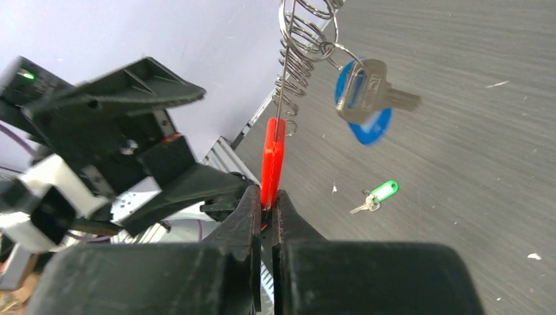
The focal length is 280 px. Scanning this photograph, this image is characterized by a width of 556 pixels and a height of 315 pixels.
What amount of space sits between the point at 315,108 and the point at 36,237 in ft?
1.719

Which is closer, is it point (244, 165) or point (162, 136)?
point (162, 136)

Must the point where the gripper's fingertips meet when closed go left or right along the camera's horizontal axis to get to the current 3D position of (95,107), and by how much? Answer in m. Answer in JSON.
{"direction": "left", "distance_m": 0.130}

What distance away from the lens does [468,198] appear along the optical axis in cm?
37.9

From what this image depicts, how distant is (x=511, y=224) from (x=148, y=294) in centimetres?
43.8

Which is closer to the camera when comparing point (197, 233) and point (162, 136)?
point (162, 136)

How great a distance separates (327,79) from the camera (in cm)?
63.5

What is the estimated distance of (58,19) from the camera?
52.6 cm

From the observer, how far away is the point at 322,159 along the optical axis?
562mm

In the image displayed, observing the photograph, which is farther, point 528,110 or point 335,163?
point 335,163

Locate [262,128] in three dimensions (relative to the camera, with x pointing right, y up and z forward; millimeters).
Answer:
(-30, 81, 718)

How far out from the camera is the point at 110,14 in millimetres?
559

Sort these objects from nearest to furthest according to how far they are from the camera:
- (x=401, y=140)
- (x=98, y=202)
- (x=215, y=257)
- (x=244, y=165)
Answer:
(x=215, y=257) → (x=98, y=202) → (x=401, y=140) → (x=244, y=165)

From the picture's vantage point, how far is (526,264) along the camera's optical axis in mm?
320

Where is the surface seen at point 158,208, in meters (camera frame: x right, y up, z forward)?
(-0.109, -0.044, 0.266)

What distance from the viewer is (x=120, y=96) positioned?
0.693 ft

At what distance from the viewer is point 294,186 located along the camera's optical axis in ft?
1.905

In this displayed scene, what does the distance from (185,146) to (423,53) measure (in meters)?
0.455

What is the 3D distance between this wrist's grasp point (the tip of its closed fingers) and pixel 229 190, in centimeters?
11.7

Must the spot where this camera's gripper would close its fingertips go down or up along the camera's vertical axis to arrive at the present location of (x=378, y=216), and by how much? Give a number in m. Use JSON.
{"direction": "down", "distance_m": 0.070}

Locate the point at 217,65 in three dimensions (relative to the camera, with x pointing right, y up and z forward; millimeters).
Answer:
(-145, 240, 716)

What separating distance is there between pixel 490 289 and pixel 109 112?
439mm

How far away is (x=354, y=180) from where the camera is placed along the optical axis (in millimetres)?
499

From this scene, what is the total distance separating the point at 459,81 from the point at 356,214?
0.880ft

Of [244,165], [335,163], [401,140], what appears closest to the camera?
[401,140]

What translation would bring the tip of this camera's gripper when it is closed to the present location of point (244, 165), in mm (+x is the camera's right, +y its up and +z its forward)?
(-71, 8, 563)

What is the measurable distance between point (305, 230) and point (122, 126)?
220 millimetres
